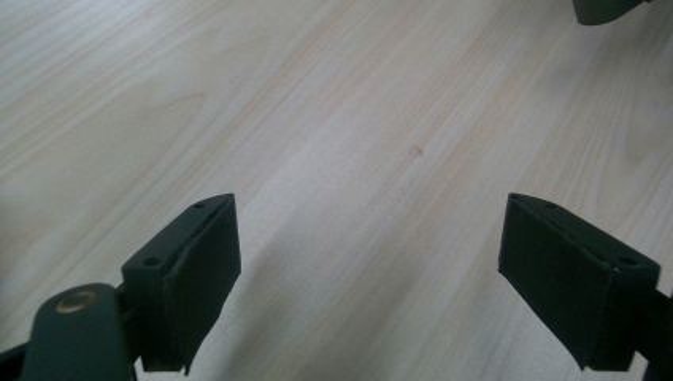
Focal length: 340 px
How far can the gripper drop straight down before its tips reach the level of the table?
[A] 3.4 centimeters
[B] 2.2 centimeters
[B] 2.2 centimeters
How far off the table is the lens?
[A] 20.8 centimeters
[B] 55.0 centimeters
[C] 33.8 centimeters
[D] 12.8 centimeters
[D] 12.8 centimeters
